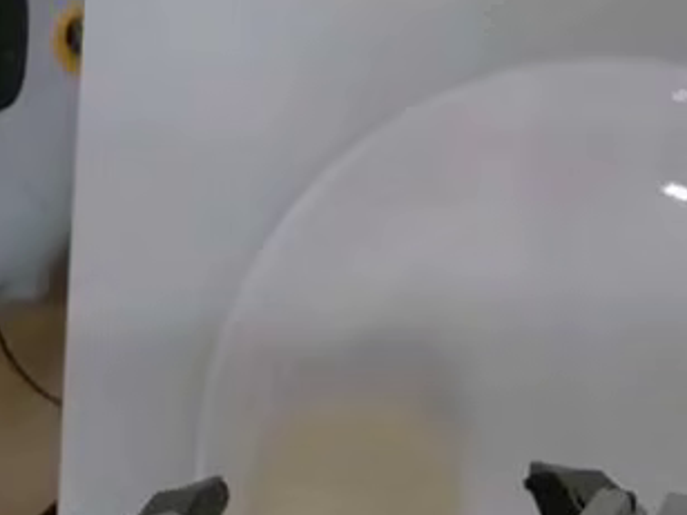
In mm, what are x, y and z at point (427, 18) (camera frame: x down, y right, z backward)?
(-103, 36, -329)

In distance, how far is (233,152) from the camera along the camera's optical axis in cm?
32.0

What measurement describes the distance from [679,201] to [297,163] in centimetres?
15.9

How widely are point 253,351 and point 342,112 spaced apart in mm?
110

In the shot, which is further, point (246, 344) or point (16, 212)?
point (16, 212)

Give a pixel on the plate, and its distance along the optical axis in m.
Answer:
(647, 273), 0.301 m

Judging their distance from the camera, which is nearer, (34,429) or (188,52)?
(188,52)

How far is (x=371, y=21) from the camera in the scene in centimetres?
32.9

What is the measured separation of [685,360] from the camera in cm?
29.8

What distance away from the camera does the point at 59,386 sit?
1.002 metres

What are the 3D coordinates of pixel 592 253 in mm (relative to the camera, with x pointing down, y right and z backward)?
(-2, 102, -303)

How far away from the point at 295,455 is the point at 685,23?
0.249 m

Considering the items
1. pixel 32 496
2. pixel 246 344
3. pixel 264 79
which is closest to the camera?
pixel 246 344

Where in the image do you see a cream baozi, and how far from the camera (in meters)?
(346, 440), 0.296 meters

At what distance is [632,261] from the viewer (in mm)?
302

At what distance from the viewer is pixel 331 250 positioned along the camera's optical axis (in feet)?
0.967

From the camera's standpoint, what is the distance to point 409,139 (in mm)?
301

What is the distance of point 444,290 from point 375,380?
46 millimetres

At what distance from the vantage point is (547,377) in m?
0.299
